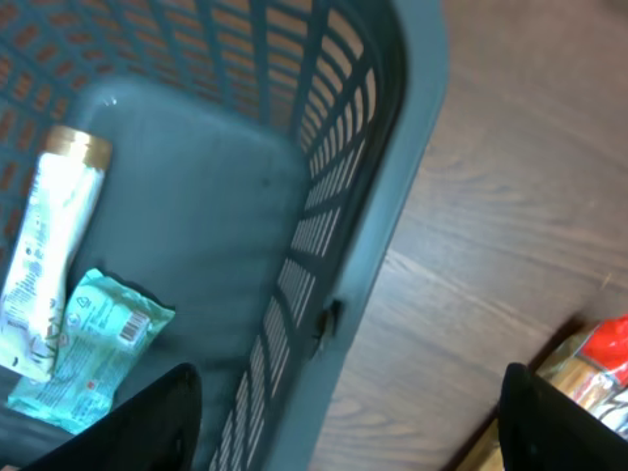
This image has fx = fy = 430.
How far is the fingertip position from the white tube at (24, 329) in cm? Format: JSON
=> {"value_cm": 37.3}
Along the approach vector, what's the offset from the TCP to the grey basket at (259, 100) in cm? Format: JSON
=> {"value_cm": 29.2}
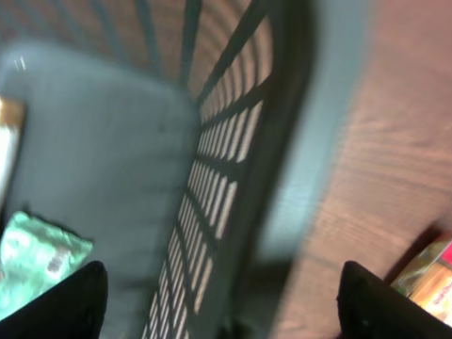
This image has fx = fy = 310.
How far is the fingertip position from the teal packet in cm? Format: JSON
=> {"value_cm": 28.7}
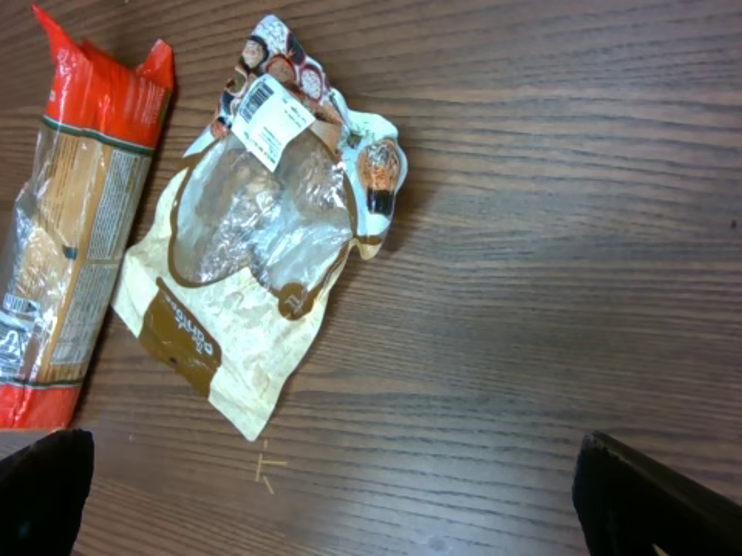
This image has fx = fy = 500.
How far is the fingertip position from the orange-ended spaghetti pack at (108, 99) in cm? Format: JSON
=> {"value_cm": 28.2}
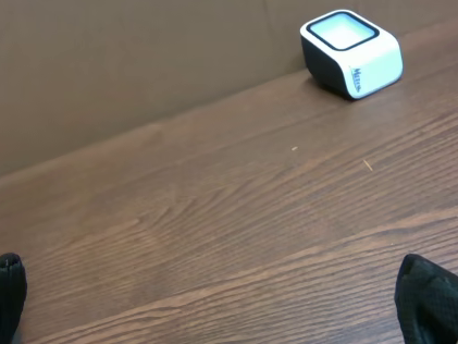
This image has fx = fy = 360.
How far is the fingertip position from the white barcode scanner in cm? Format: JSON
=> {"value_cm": 43.9}
